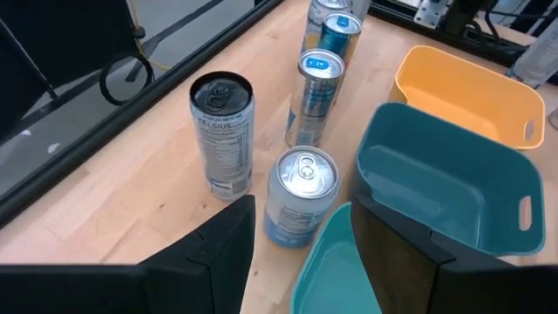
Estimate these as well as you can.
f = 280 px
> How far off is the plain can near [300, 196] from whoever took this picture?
The plain can near [300, 196] appears at a camera distance of 23.7 cm.
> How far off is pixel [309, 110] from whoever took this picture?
Pixel [309, 110] appears at a camera distance of 34.4 cm.
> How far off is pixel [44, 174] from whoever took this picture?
Pixel [44, 174] appears at a camera distance of 33.4 cm.
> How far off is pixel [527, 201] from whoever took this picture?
Pixel [527, 201] appears at a camera distance of 32.5 cm.
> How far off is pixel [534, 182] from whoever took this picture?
Pixel [534, 182] appears at a camera distance of 32.0 cm.
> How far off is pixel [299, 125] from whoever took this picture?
Pixel [299, 125] appears at a camera distance of 37.1 cm.
